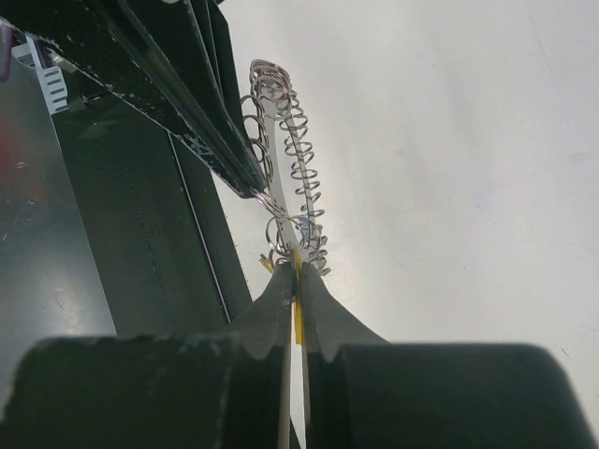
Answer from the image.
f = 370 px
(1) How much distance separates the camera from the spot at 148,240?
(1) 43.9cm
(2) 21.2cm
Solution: (1) 43.9cm
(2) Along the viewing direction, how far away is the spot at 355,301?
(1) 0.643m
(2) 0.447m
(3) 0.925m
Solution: (2) 0.447m
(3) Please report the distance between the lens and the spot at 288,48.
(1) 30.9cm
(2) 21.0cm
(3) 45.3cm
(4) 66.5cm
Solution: (3) 45.3cm
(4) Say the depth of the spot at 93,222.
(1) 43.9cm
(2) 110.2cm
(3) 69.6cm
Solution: (1) 43.9cm
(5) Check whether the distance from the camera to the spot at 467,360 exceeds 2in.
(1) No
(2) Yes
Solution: (1) No
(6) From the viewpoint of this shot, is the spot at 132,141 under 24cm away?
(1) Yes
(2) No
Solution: (2) No
